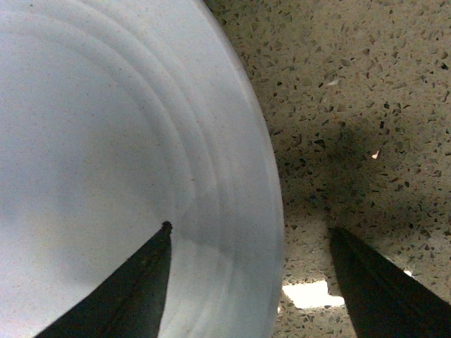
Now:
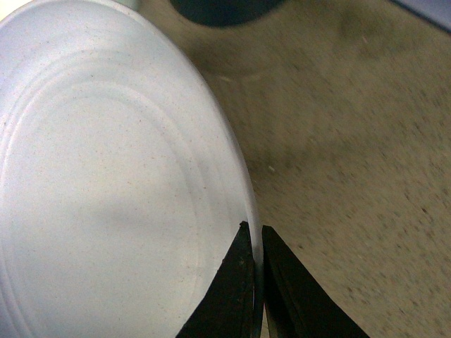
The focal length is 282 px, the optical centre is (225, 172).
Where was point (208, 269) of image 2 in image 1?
moved
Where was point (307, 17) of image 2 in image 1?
out of view
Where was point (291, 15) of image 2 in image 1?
out of view
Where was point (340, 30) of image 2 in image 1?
out of view
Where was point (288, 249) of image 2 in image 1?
on the gripper
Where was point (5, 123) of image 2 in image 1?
out of view
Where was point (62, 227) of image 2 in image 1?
out of view
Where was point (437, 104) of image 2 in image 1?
out of view
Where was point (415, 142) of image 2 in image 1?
out of view
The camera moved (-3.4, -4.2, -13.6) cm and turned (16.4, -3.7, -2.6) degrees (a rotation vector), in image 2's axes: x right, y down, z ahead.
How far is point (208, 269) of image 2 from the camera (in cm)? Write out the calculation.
Match in image 1: it moved, so can't triangulate
Depth: about 11.8 cm
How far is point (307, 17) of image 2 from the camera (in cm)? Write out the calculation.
Match in image 1: out of view, so can't triangulate
Depth: about 29.0 cm
